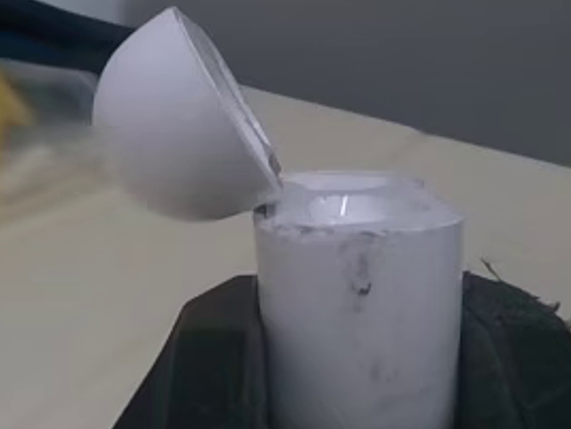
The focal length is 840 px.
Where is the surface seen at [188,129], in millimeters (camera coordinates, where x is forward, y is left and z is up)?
(80, 9, 8)

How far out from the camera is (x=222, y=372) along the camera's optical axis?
7.4 cm

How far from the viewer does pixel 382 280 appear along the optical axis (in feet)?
0.242

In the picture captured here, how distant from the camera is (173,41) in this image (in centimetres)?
8.1

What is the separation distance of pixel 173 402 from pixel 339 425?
17mm

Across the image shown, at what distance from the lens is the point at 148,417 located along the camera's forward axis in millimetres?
70

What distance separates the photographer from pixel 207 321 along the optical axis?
0.268ft

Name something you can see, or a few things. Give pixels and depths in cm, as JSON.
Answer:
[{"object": "earbud case", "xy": [359, 336], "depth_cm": 7.5}]

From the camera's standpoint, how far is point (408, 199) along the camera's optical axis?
80 mm

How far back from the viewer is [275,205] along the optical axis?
0.272ft

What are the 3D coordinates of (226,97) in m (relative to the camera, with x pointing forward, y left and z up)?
(0.084, 0.006, 0.012)

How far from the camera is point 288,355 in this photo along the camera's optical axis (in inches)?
3.11
